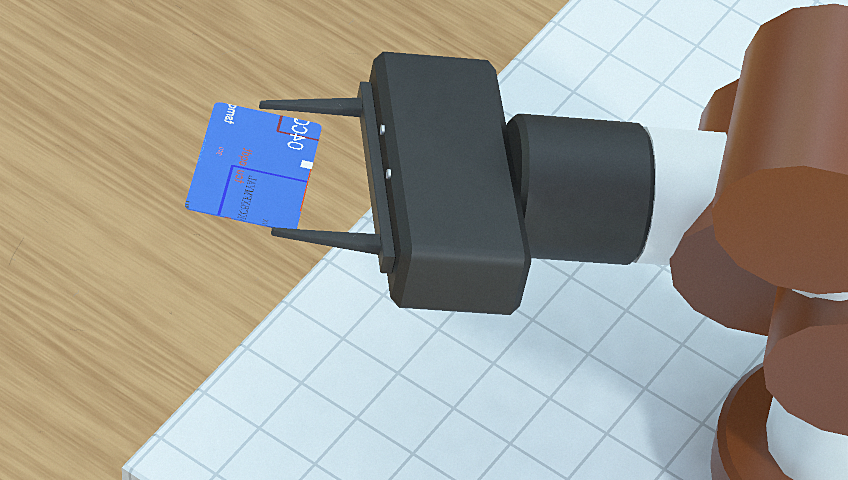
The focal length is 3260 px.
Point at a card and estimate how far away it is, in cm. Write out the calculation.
Pixel: (254, 166)
Edges: (200, 154), (308, 179)
Span in pixels = √((308 - 200)² + (179 - 154)²) = 111 px
Actual span ≈ 5.3 cm
Distance from the camera = focal length · actual span / span in pixels = 3260 · 5.3 / 111 = 155.7 cm
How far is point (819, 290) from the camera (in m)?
1.472
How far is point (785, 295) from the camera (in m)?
1.527
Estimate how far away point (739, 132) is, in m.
1.447
